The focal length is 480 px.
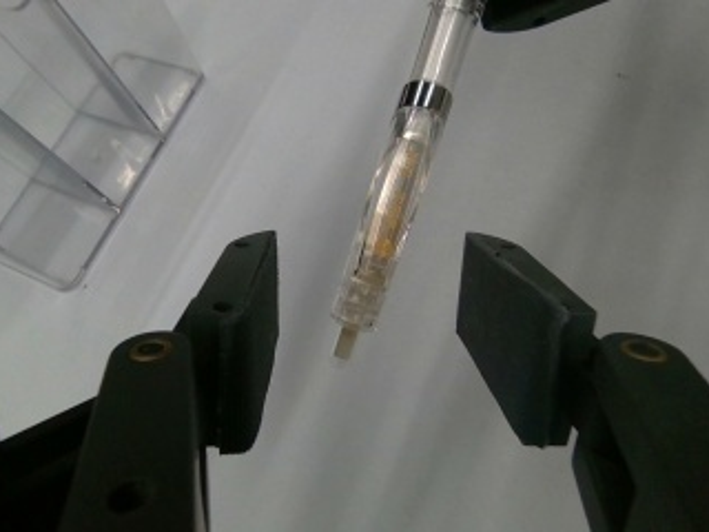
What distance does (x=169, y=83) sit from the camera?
0.723 ft

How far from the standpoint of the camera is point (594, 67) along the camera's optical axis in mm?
216

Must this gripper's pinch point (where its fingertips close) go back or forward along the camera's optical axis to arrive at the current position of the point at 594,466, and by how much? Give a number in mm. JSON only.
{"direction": "back", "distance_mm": 41}

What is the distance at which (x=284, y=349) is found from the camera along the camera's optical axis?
18.8 cm

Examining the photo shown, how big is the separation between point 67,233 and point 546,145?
0.665 feet

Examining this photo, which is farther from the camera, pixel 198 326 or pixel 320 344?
pixel 320 344

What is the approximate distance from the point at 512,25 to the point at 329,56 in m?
0.143

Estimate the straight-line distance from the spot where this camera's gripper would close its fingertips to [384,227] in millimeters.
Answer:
11

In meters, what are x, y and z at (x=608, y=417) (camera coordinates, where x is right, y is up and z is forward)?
(0.036, -0.021, 0.068)

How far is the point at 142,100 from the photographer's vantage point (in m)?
0.207

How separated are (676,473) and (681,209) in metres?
0.170

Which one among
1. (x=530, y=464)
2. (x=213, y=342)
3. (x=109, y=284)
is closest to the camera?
(x=213, y=342)

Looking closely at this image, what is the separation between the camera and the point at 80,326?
201 millimetres

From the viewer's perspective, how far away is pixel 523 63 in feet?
0.726

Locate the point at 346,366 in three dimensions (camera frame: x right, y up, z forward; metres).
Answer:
(-0.003, -0.038, 0.182)

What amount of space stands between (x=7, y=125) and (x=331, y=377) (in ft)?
0.461

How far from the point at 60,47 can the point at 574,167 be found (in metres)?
0.199

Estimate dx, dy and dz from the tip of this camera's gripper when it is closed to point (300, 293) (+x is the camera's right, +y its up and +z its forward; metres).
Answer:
(-0.028, -0.009, 0.083)

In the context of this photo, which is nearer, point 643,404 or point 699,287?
point 643,404

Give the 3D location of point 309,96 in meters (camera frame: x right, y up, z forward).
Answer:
(-0.022, 0.081, 0.229)

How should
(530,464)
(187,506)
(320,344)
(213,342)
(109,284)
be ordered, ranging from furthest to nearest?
(109,284) > (320,344) > (530,464) > (213,342) > (187,506)

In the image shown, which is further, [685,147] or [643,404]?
[685,147]

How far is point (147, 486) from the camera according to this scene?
1.91 inches

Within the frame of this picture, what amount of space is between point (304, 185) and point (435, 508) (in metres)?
0.137

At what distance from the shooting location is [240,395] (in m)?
0.077

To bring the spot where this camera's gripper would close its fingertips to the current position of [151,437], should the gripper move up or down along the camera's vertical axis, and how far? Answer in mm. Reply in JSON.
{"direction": "down", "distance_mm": 18}

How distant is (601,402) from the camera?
0.231 ft
